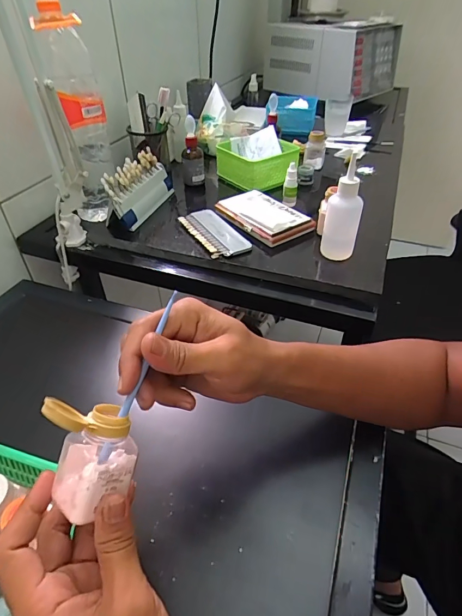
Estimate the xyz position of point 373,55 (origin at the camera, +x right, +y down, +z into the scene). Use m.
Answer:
(0.491, -0.869, 1.298)

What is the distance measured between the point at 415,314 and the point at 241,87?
1.088 meters

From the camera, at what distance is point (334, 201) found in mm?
520

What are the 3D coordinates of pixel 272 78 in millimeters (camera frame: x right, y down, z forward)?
(157, -872, 1433)

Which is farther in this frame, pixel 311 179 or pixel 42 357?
pixel 311 179

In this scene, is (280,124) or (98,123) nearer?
(98,123)

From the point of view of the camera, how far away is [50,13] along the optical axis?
21.05 inches

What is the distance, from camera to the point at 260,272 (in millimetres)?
556

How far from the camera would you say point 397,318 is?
104.7cm

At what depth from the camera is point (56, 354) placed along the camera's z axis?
560 millimetres

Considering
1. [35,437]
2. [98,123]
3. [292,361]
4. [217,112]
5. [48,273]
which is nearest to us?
[292,361]

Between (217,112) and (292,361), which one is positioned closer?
(292,361)

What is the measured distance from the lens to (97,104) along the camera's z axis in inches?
23.78

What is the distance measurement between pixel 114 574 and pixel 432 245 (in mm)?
2333

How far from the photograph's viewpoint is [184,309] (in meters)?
0.299

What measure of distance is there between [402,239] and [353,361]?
1980mm

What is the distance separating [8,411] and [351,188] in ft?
1.864

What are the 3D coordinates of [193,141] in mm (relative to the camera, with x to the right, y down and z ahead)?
(-72, -320, 723)

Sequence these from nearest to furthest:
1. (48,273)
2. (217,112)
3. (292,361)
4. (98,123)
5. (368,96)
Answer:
(292,361) < (98,123) < (48,273) < (217,112) < (368,96)

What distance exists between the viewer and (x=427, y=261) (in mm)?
1184

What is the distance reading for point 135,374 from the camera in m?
0.265

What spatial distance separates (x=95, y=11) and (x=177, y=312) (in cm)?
101.8

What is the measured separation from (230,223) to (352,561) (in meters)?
0.501
